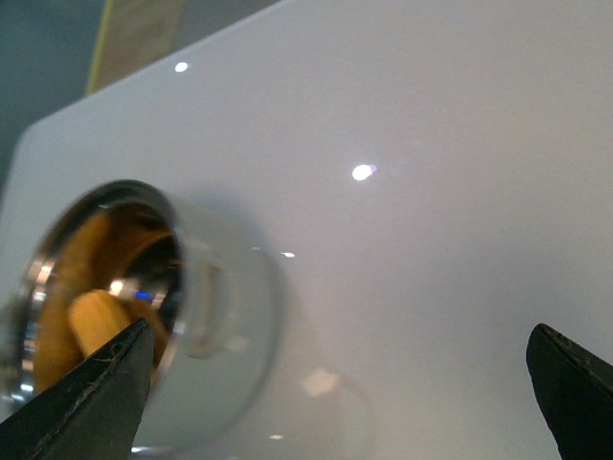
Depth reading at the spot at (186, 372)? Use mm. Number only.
337
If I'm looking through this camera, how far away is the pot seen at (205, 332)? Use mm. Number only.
341
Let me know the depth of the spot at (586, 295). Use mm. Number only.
330
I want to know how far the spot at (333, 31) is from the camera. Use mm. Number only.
568
